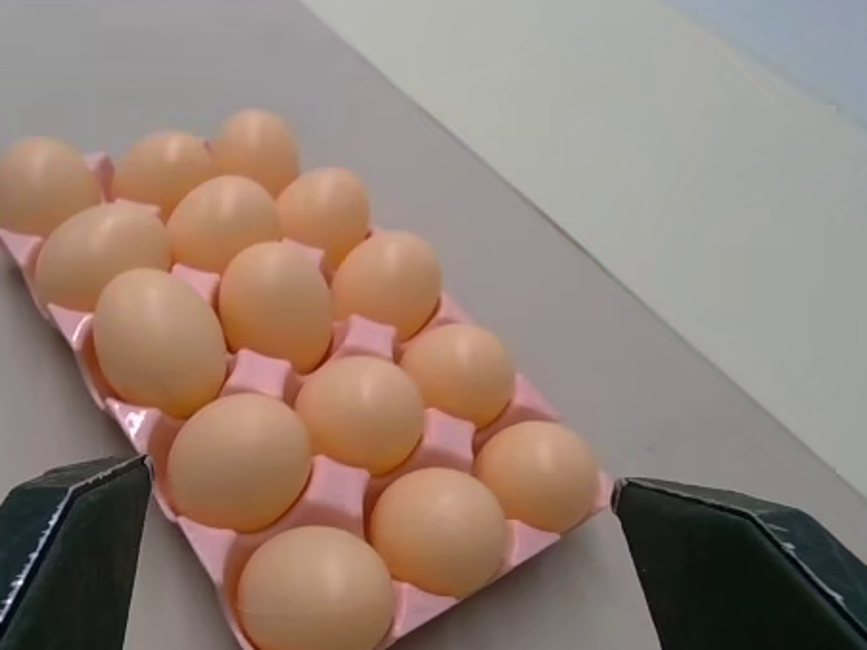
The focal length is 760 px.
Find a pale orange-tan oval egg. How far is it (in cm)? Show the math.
Pixel: (160, 342)
Edges: (94, 320), (227, 362)
Size in the image = √((227 - 94)² + (362 - 320)²) = 139 px
True size ≈ 4.4 cm
Distance = focal length · true size / size in the image = 760 · 4.4 / 139 = 24.1 cm
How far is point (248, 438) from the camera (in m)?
0.213
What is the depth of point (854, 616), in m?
0.062
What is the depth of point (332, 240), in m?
0.297
